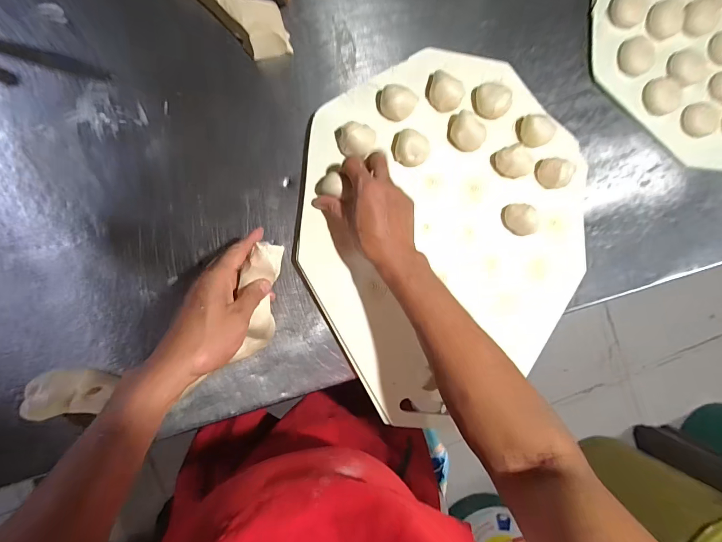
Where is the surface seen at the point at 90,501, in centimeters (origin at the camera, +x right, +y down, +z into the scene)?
(-19.4, 16.6, 25.9)

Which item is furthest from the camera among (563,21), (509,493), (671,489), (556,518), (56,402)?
(671,489)

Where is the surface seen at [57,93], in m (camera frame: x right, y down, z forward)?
(-0.397, -0.231, 0.469)

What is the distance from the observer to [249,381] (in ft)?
1.640

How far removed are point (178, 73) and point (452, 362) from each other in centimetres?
50.5

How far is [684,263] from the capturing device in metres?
0.563

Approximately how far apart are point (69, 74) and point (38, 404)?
0.423 metres

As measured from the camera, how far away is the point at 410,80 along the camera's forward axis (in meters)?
0.497

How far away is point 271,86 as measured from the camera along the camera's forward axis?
1.647 feet

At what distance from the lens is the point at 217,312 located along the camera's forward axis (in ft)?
1.092

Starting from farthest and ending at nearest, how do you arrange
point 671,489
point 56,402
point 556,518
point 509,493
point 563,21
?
point 671,489, point 563,21, point 56,402, point 509,493, point 556,518

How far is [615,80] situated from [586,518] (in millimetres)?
599

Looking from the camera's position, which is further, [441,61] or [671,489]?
[671,489]

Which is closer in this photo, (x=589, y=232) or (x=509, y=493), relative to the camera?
(x=509, y=493)

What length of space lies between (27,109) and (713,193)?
99.2cm

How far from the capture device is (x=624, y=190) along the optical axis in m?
0.556

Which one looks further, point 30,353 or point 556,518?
point 30,353

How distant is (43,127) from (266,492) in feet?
1.746

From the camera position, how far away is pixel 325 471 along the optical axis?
358 mm

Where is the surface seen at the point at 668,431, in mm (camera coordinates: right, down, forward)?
(1193, 621, 1392)

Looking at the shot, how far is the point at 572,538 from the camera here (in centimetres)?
23.9

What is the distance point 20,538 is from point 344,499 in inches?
8.79

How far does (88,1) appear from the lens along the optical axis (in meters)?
0.470
